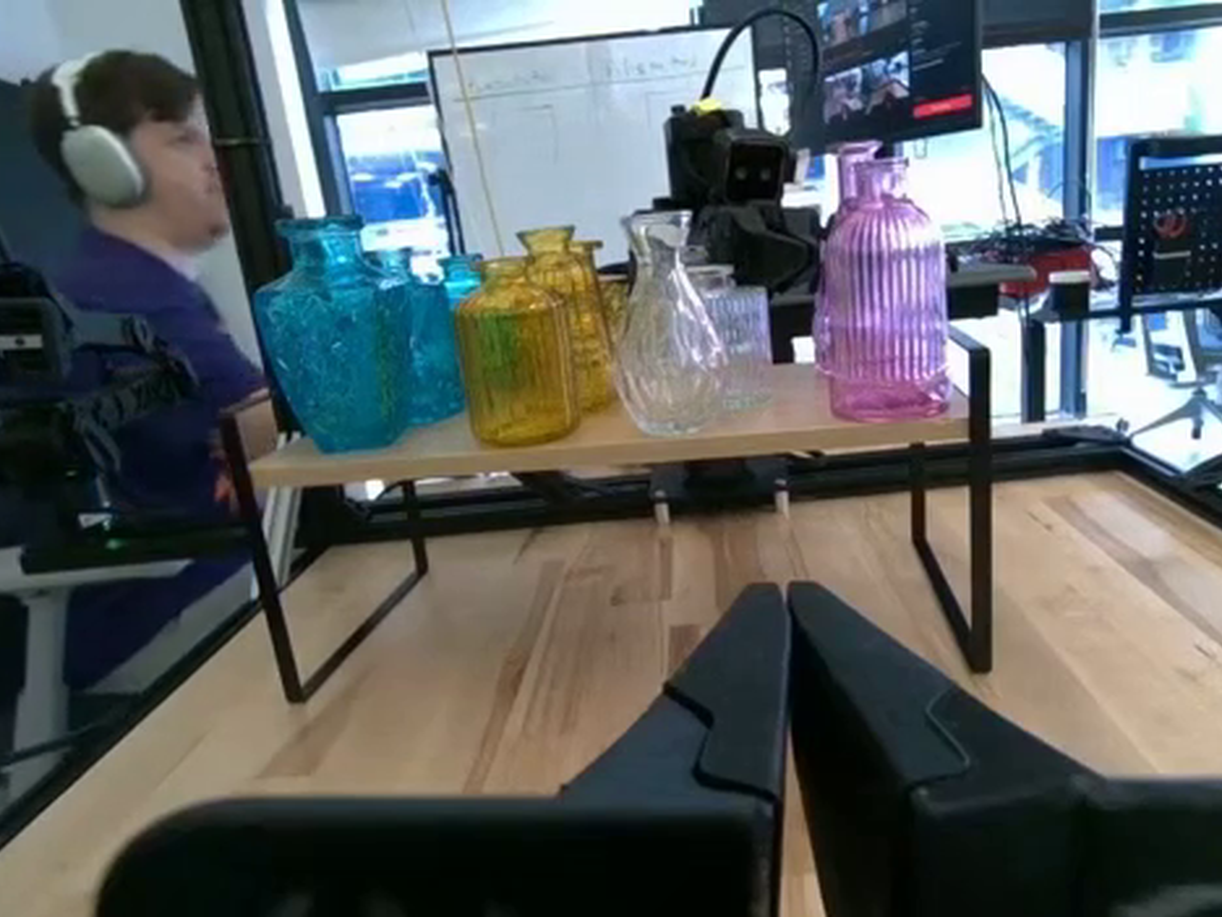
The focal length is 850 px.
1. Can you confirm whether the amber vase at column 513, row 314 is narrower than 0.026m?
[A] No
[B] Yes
A
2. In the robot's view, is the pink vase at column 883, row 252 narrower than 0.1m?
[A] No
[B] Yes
B
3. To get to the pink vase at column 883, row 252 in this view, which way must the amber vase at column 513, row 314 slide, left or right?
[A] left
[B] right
B
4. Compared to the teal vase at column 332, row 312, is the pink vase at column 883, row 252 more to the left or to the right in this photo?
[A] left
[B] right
B
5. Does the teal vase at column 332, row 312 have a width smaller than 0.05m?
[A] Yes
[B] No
B
